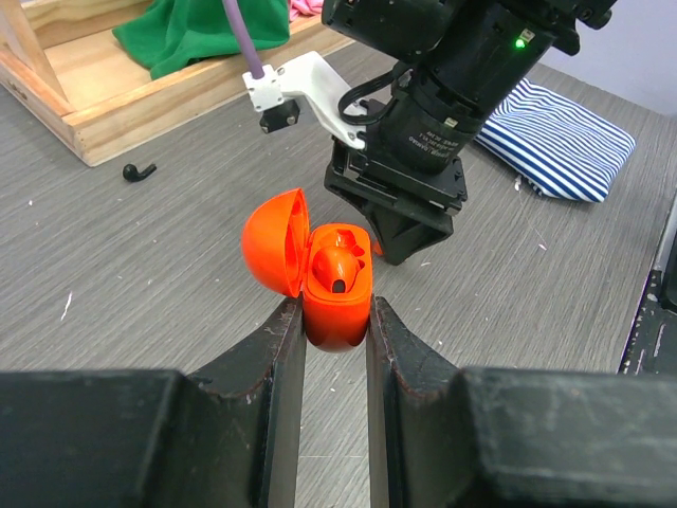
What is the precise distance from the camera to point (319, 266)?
4.79 inches

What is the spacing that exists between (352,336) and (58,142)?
1.435ft

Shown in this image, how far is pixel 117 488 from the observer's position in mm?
30

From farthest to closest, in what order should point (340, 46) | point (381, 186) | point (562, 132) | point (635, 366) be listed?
point (340, 46) → point (562, 132) → point (635, 366) → point (381, 186)

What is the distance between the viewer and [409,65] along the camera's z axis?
0.224 m

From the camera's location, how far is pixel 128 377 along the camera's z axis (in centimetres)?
3.4

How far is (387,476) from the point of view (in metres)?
0.074

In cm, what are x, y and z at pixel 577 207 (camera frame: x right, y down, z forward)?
(25.5, -5.1, 44.1)

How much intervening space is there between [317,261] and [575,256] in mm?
364

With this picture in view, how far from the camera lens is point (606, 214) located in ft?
1.442

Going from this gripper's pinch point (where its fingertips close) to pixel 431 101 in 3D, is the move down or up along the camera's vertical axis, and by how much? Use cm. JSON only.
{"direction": "up", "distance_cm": 10.7}

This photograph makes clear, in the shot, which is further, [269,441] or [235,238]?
[235,238]

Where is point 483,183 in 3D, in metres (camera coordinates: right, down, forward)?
(0.157, -0.078, 0.448)

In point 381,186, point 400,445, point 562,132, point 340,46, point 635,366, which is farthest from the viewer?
point 340,46

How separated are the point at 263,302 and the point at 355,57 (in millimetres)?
404

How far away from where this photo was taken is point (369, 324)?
0.383 ft

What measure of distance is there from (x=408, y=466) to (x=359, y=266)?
71 mm

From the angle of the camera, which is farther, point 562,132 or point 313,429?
point 562,132

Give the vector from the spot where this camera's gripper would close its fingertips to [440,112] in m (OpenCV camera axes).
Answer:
(0.062, -0.101, 0.093)

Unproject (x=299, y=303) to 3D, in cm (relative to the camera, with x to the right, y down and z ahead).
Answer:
(-1.2, 1.5, 13.0)

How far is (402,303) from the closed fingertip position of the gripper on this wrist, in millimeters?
208

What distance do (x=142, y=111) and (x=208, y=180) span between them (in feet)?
0.309

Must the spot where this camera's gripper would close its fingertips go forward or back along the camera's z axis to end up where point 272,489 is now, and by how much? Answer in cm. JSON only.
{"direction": "back", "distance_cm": 7.1}

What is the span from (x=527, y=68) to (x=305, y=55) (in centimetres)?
13.2

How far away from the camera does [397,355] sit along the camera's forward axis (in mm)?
89

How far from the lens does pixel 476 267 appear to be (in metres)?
0.379

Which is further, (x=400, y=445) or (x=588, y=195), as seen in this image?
(x=588, y=195)
